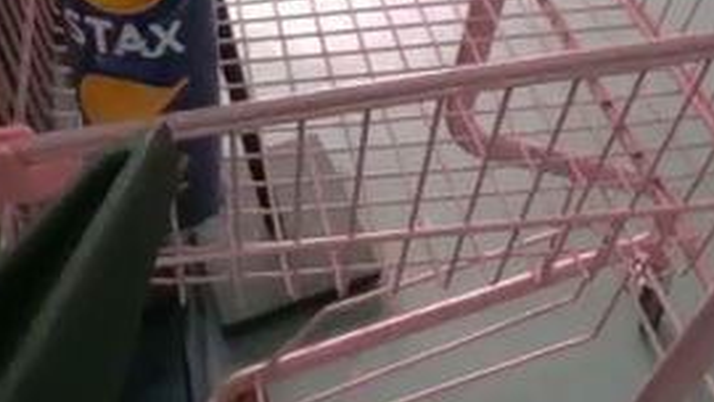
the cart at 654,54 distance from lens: 31.5 cm
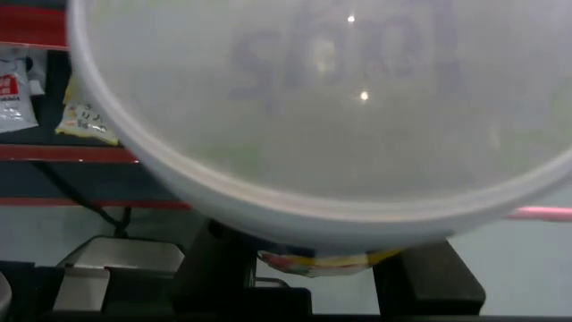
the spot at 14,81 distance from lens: 63.6 cm
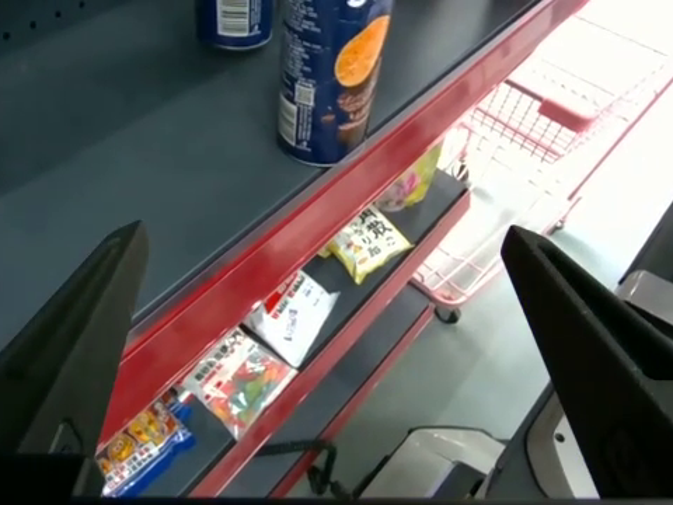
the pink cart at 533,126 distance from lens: 82.6 cm
